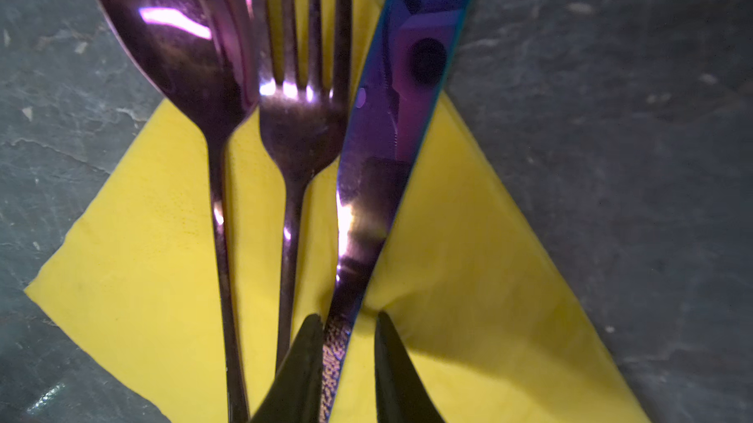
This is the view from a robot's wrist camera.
1. Dragging the spoon at pixel x=171, y=0 to the left in the image: away from the centre or toward the centre? Format: JSON
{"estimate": "away from the centre"}
2. Placing cropped thumbnails of the knife at pixel x=420, y=22 and the spoon at pixel x=171, y=0 side by side in their original left-to-right order, which would be at the right end, the knife at pixel x=420, y=22 or the spoon at pixel x=171, y=0? Format: JSON
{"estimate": "the knife"}
3. Of the fork at pixel x=301, y=112 or the knife at pixel x=420, y=22, which one would someone be wrong to call the one on the left in this photo? Format: JSON
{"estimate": "the knife"}
4. To crop the spoon at pixel x=171, y=0 out of the photo while keeping the fork at pixel x=301, y=112, which edge should you trim from: bottom or top? Format: JSON
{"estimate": "top"}
